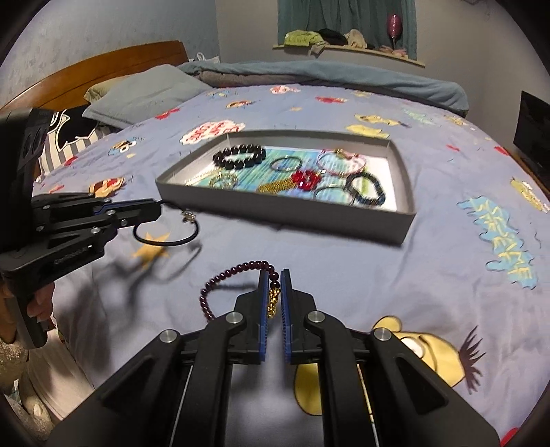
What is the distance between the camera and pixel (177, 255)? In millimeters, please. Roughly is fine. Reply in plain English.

191 mm.

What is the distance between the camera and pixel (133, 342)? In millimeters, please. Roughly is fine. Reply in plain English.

Around 130 mm.

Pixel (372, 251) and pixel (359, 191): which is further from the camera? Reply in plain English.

pixel (359, 191)

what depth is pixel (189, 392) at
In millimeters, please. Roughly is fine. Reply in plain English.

Estimated at 39 mm.

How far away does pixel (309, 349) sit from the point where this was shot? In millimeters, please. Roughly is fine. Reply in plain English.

Around 62 mm.

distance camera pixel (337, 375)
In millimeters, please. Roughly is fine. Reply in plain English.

Looks like 46 mm.

